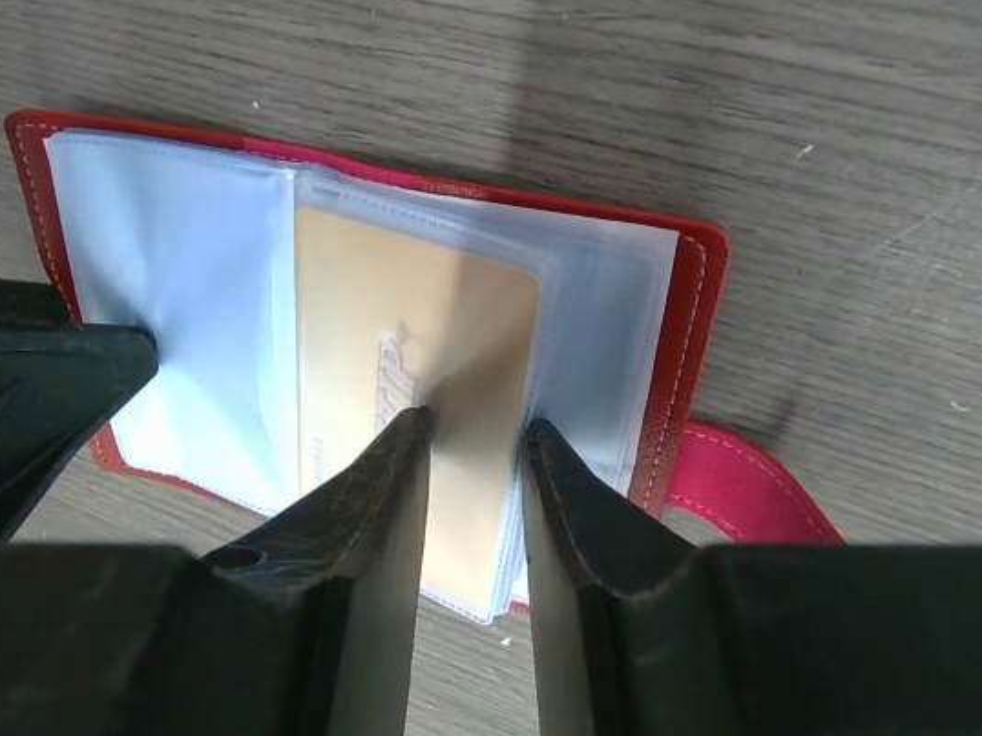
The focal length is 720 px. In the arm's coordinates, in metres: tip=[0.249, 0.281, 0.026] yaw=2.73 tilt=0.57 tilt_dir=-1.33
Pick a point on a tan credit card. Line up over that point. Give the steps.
Tan credit card: pixel (407, 318)
Spot straight below the gripper: (477, 424)
Offset right in the image ~ -0.016 m
Offset up in the image ~ 0.021 m
Image right, in the arm's axes = (cos(yaw), sin(yaw)) = (cos(2.73), sin(2.73)) = (-0.916, 0.400)
Image up, in the arm's axes = (-sin(yaw), cos(yaw)) = (-0.400, -0.916)
Move = offset right * image right + offset up * image up = -0.016 * (-0.916, 0.400) + 0.021 * (-0.400, -0.916) = (0.006, -0.026) m
Goal = tip + move = (0.249, 0.281) + (0.006, -0.026) = (0.255, 0.255) m
Length of the move = sqrt(0.006**2 + (-0.026)**2) = 0.027 m
Lined up before the move (within 0.02 m)? 0.027 >= 0.02, so no
